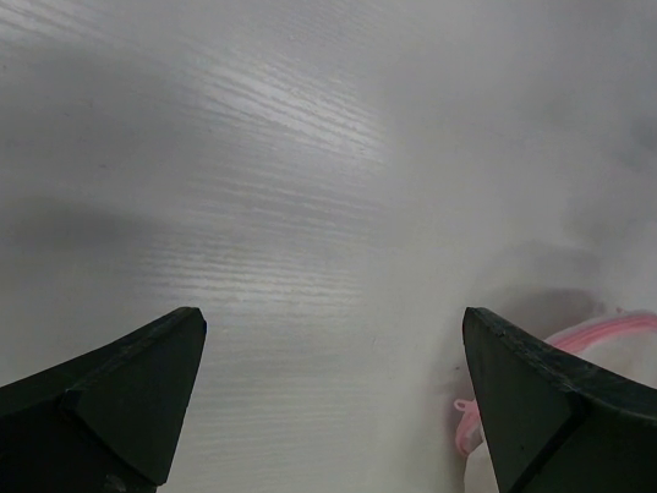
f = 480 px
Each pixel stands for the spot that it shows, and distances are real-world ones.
The point at [634, 327] from the point at [497, 428], distance?
Answer:
~22.3 centimetres.
Please compute the straight-line distance between the point at [4, 444] and the point at [245, 269].
Answer:
~13.9 centimetres.
Distance of the point at [245, 269] from the lens?
Answer:
~20.4 centimetres.
